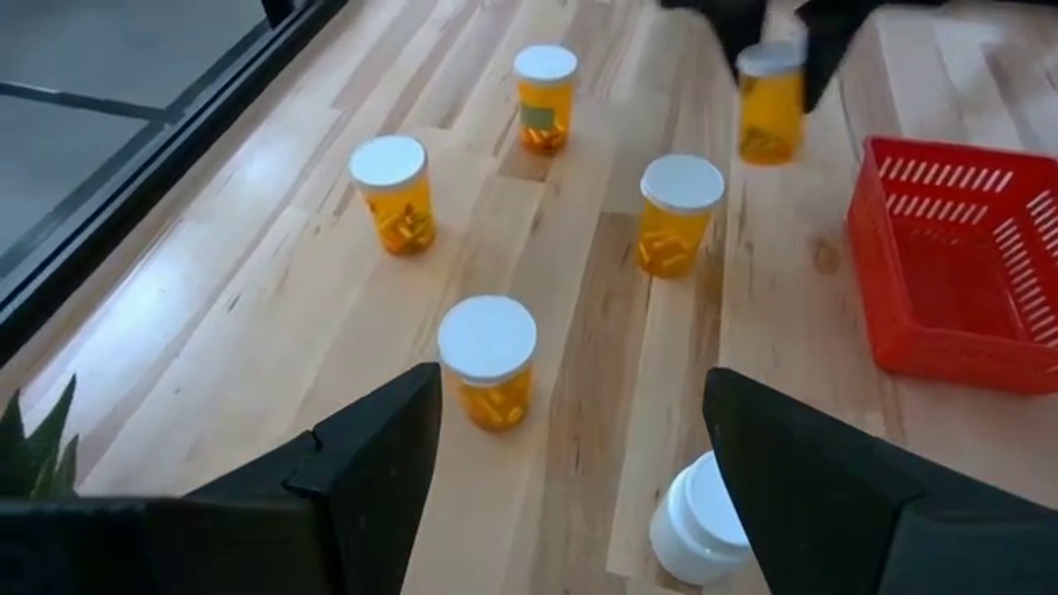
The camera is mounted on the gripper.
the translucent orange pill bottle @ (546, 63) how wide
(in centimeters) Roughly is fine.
About 4 cm.
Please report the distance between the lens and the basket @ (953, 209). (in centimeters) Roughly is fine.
About 35 cm.
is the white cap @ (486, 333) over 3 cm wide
Yes.
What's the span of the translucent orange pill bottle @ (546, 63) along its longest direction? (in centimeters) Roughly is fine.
About 8 cm.
